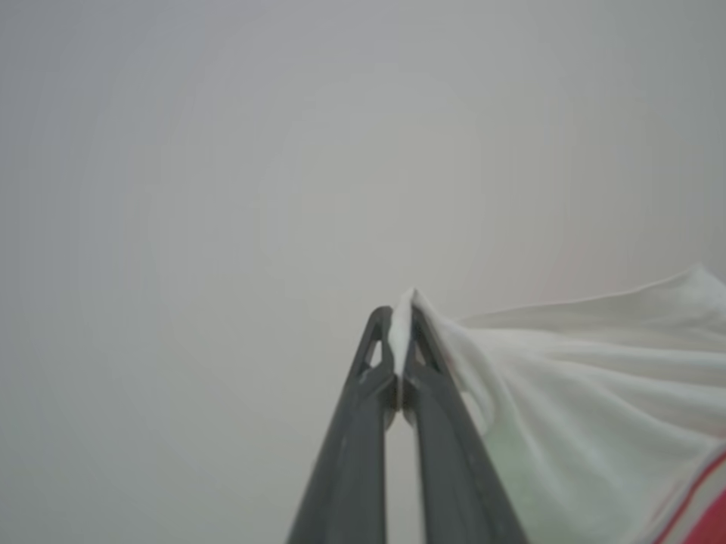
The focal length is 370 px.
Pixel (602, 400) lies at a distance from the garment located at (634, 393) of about 2.6 cm.
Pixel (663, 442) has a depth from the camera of 21.5 cm.
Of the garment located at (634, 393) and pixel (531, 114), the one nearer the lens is the garment located at (634, 393).
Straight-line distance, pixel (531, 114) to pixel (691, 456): 33.4 cm.
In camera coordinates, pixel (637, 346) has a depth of 22.6 cm.
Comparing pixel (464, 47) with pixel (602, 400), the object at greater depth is pixel (464, 47).
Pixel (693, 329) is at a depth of 22.4 cm.
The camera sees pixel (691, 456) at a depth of 21.4 cm.
